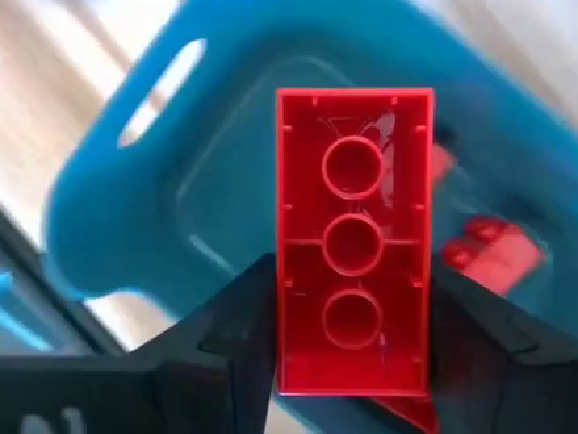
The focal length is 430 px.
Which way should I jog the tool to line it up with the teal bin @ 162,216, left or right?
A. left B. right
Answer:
A.
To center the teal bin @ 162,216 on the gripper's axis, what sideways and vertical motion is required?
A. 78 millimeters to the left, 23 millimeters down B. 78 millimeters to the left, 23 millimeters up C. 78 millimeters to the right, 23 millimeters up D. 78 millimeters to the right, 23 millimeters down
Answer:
A.
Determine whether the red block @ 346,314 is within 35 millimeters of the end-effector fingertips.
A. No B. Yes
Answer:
B.
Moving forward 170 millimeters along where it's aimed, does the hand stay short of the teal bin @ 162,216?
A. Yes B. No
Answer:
B.
